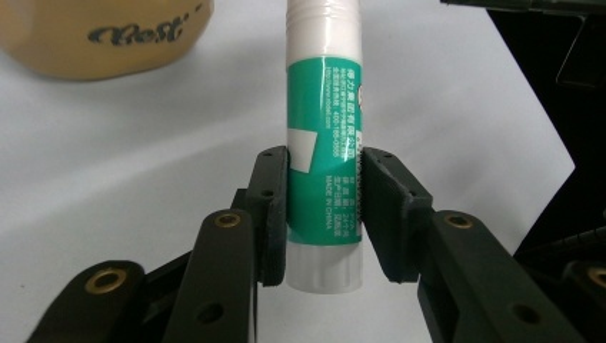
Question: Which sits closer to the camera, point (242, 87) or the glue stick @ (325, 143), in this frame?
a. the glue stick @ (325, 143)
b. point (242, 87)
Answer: a.

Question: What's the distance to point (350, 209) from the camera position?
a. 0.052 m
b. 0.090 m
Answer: b.

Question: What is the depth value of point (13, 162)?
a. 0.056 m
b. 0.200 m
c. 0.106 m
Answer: c.

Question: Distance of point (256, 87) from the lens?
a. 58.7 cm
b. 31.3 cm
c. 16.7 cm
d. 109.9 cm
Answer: c.

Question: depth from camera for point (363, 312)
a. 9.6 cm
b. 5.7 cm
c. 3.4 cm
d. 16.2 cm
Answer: d.

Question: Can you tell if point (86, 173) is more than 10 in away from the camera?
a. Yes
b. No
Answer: b.

